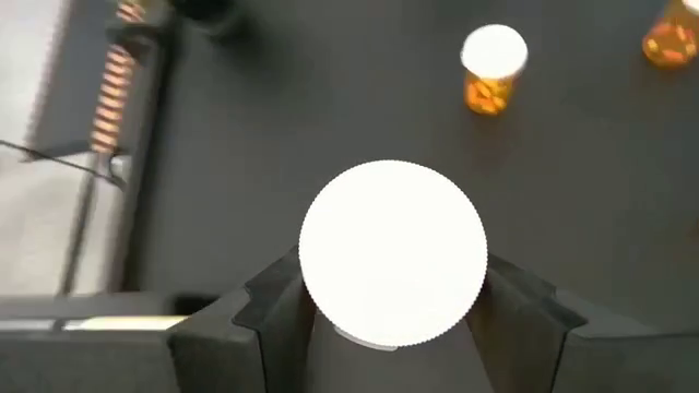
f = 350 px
<question>Calculate the distance from point (145, 106) to point (520, 306). Use cm. A rough figure will do.</question>
<answer>47</answer>
<question>What depth would a depth sensor at the camera report for point (145, 106) in cm? A rough figure will do.</question>
<answer>42</answer>
<question>Estimate the distance between the camera and point (181, 273). Use cm. A rough figure will do.</question>
<answer>36</answer>
